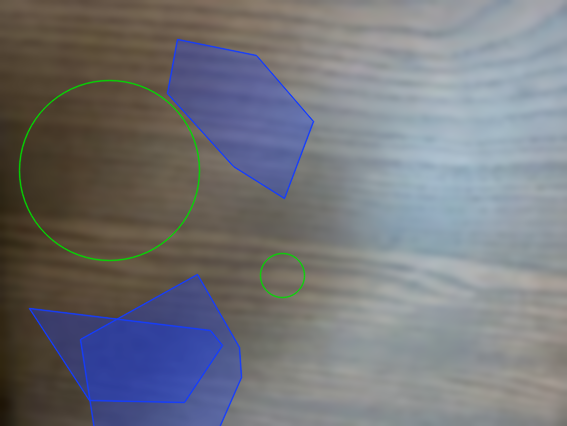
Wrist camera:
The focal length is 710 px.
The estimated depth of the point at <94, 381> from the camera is 324 millimeters.
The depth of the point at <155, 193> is 315 millimeters.
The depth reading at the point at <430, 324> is 318 millimeters.
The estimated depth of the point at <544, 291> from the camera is 315 millimeters.
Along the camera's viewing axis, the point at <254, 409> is 323 millimeters out.
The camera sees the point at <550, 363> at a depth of 318 millimeters.
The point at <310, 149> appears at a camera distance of 311 millimeters.
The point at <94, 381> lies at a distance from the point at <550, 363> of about 207 millimeters.
